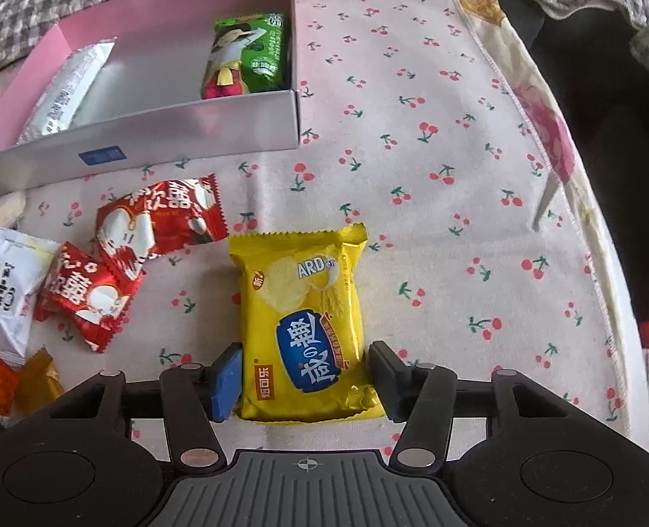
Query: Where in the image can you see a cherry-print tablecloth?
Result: 432,176
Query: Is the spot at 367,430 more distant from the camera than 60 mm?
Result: yes
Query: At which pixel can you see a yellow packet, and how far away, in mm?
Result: 303,315, 133 mm
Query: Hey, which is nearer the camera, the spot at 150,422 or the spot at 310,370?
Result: spot at 310,370
